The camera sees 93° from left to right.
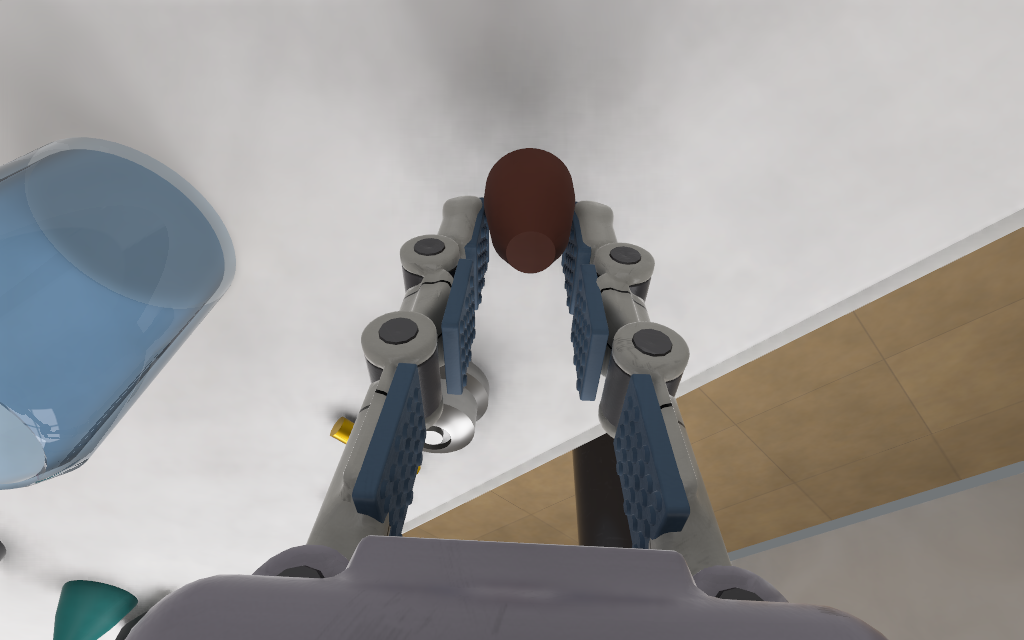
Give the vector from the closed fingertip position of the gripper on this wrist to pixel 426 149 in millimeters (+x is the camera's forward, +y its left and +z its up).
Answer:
(28, 33, 42)

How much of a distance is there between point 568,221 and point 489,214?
2.1cm

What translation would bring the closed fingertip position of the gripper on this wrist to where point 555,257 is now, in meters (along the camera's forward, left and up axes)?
(-0.019, -0.007, -0.001)

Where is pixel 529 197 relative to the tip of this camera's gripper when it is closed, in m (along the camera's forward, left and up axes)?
(-0.020, 0.000, 0.014)

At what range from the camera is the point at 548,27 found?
14.3 cm

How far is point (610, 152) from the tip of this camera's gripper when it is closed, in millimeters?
57

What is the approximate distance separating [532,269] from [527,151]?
3.6cm

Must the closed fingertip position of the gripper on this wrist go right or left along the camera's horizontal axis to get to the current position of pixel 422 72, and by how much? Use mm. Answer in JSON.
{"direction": "left", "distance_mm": 32}

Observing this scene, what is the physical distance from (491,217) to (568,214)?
0.065 ft

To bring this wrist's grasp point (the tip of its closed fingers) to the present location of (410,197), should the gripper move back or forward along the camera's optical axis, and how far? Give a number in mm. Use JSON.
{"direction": "forward", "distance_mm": 40}

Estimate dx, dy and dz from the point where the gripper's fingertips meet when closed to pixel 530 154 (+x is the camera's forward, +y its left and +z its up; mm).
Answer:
(-6, -1, 29)

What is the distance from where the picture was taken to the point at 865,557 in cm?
186.6

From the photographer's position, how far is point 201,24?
0.478 feet

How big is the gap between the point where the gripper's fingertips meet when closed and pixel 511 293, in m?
0.07

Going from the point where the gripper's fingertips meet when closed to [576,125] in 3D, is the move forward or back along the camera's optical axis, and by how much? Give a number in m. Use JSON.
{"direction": "forward", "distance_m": 0.021}

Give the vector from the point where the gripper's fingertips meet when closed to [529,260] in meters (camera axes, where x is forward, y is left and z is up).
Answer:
(-0.019, 0.000, -0.001)

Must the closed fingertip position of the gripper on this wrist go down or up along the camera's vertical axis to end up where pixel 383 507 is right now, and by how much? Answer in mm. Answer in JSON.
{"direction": "down", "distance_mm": 45}

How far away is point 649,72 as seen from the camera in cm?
14.9

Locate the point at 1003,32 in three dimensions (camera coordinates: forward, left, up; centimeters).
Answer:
(13.9, -14.1, 8.2)

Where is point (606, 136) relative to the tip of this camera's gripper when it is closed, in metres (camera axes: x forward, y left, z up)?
(0.023, -0.028, 0.045)
